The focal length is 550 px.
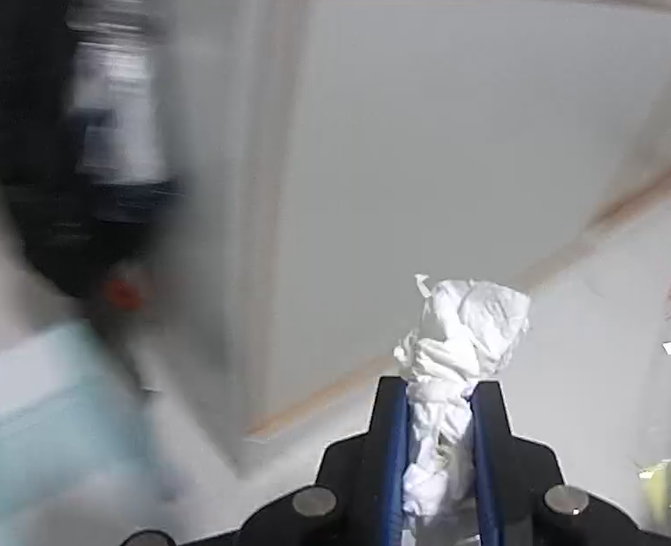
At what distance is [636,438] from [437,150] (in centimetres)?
75.9

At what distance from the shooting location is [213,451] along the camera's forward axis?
0.80 metres

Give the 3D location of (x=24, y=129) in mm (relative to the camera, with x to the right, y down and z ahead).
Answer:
(-288, -124, 424)

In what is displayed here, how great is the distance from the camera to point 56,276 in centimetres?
53.0

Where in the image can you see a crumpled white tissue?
(467,339)

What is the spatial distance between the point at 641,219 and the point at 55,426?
1507 mm

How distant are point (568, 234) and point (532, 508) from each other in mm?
1012

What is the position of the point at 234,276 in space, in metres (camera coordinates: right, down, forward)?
(-0.086, 0.003, 0.457)

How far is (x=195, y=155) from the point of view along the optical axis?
1.409ft

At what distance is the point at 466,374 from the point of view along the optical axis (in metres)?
0.13

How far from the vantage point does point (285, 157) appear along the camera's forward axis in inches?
15.30

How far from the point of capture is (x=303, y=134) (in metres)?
0.38

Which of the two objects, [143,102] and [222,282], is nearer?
[143,102]

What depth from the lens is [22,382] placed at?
1.200ft

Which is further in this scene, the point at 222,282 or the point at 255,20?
the point at 222,282

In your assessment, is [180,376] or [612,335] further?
[612,335]

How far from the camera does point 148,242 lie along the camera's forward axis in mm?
676

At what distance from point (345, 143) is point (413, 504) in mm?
345
